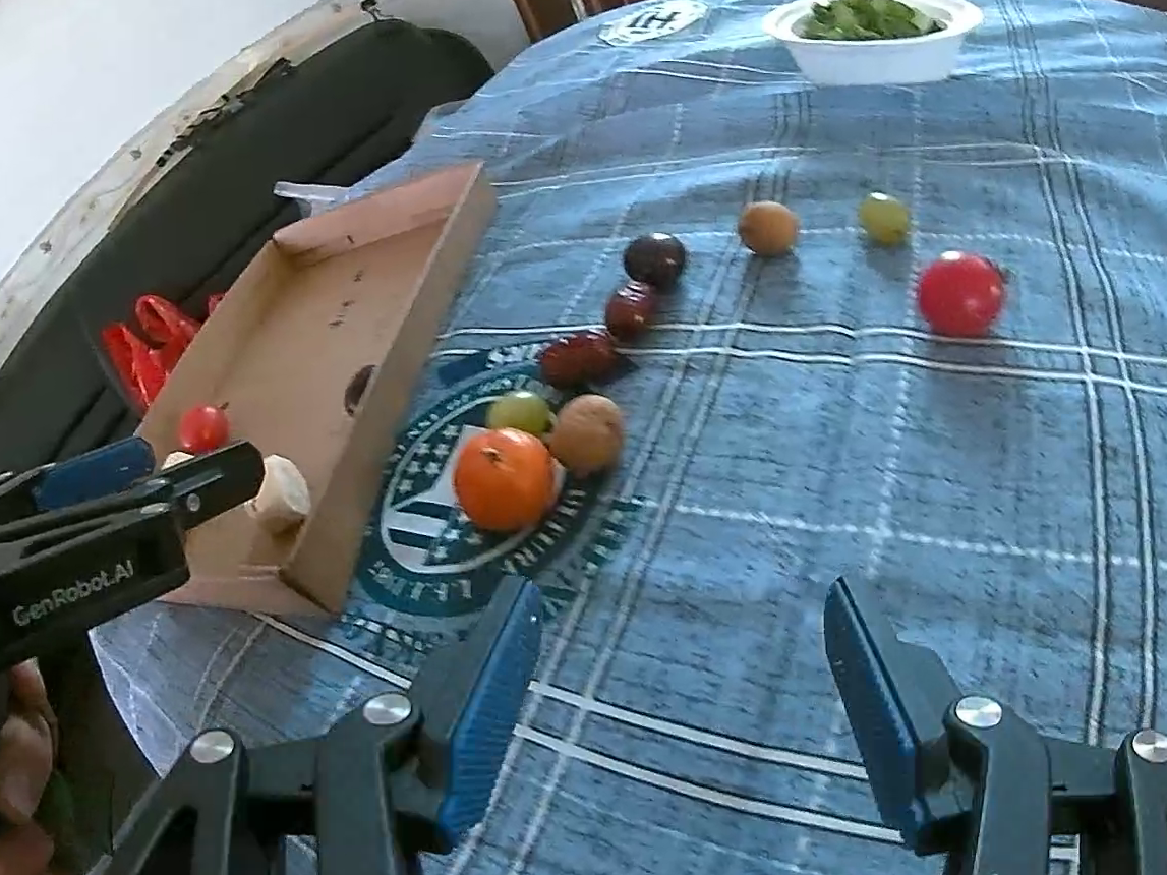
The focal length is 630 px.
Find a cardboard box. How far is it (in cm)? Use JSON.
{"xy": [350, 288], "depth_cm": 36.2}
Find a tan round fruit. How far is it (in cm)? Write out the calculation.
Pixel: (587, 440)
Edge pixels: (573, 474), (603, 397)
Size in pixels = sqrt((603 - 573)^2 + (474 - 397)^2) = 83 px
True size: about 2.8 cm
Distance = focal length * true size / size in pixels = 630 * 2.8 / 83 = 21.3 cm
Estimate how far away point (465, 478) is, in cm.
19.9
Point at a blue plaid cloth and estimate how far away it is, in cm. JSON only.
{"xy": [1085, 504], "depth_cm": 15.7}
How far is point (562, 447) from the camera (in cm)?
20.8
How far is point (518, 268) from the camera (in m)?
0.321
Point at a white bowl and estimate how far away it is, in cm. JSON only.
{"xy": [927, 59], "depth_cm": 30.7}
